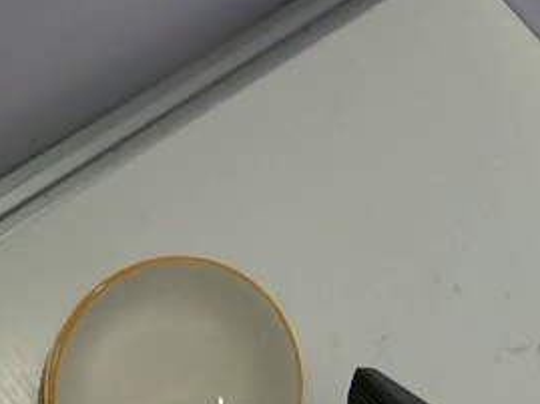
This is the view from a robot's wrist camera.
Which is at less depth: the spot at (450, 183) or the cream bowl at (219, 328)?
The cream bowl at (219, 328).
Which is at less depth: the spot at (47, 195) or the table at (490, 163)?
The spot at (47, 195).
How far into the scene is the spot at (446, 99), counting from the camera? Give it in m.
0.550 m.
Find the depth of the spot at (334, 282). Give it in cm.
46.6 cm.
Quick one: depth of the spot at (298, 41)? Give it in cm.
54.4 cm.
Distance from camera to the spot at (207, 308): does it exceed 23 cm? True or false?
True.
